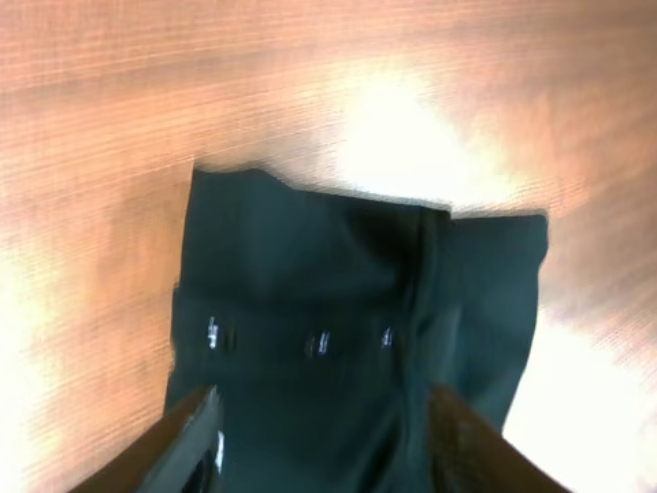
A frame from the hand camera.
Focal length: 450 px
Of the surface at 190,65 and the surface at 555,237, which lies nearer to the camera?
surface at 190,65
Of the surface at 6,451 and the surface at 563,185, which lies nearer to the camera?
surface at 6,451
Of the surface at 21,82 and the surface at 431,341, which lies nearer to the camera?
surface at 21,82
